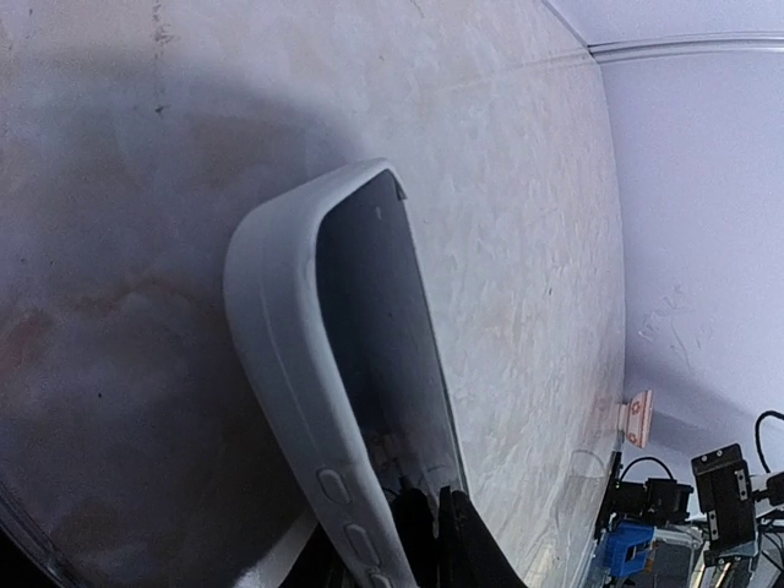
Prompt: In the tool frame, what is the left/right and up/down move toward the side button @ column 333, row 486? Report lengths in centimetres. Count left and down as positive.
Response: 1.0, -3.5

